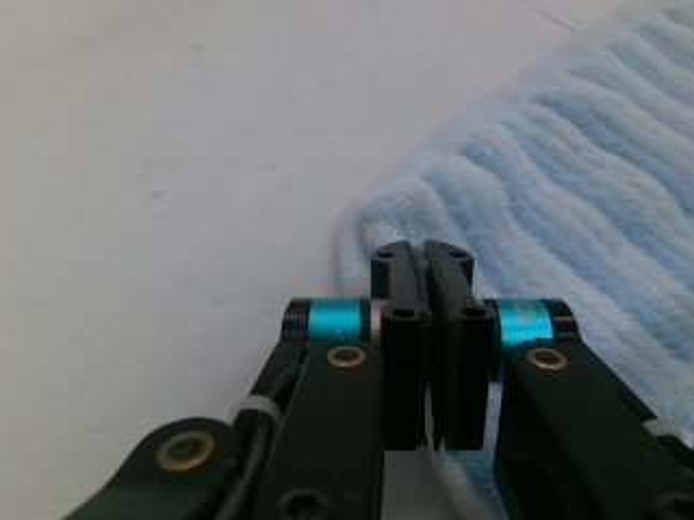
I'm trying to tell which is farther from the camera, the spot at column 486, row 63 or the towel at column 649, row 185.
The spot at column 486, row 63
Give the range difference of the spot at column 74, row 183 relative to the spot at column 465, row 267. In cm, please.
4.7 centimeters
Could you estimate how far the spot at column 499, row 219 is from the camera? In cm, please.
11.4 centimeters
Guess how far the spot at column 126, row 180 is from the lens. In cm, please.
13.9 centimeters
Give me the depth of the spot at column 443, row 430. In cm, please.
8.2 centimeters
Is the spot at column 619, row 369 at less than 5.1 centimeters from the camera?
Nope
